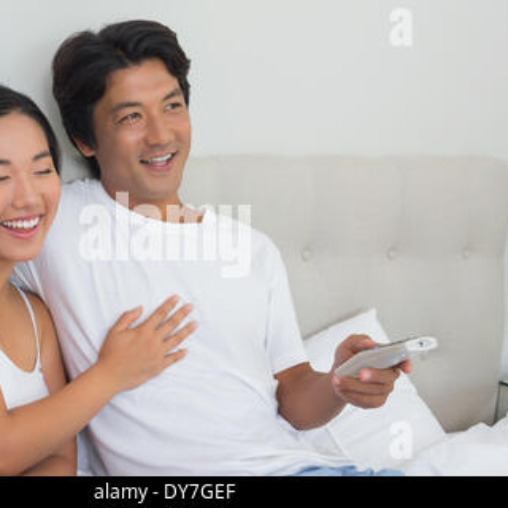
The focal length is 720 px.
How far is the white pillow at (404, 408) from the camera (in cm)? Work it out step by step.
Edges: (324, 329), (401, 467)
True size ≈ 33.4 cm
Size in pixels = sqrt((401 - 324)^2 + (467 - 329)^2) = 158 px
Depth = focal length * true size / size in pixels = 720 * 33.4 / 158 = 152.2 cm
